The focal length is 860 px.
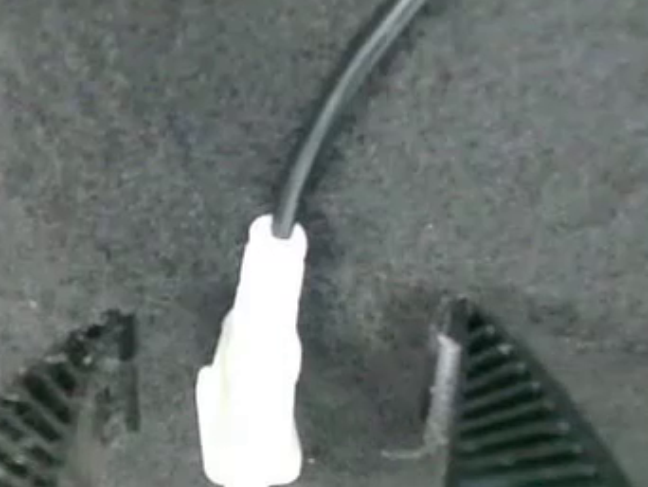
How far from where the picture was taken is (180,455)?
16.3 centimetres

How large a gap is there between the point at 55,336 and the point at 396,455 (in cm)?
6.3

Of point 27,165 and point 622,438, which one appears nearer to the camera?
point 27,165

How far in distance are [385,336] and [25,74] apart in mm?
68

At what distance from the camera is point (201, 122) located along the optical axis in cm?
11.8

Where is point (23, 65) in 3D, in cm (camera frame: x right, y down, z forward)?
(-4.2, -2.5, 11.5)

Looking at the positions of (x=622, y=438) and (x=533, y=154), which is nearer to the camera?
(x=533, y=154)

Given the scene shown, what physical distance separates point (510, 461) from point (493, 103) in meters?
0.04

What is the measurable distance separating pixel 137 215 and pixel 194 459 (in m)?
0.06

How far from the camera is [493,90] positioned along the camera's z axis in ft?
0.37

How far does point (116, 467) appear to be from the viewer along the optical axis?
168mm

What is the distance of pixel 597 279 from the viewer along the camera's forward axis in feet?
0.42

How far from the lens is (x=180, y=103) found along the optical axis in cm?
11.6

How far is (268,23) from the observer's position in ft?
0.36

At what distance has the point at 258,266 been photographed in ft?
0.41

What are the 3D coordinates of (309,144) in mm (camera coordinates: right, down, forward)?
(-2, -13, 117)

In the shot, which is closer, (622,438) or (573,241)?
(573,241)

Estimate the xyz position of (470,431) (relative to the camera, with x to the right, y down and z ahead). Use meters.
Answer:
(0.017, 0.022, 0.104)

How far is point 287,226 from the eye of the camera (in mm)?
123

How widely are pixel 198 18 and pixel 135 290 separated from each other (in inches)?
1.95

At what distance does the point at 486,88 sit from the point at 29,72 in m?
0.06
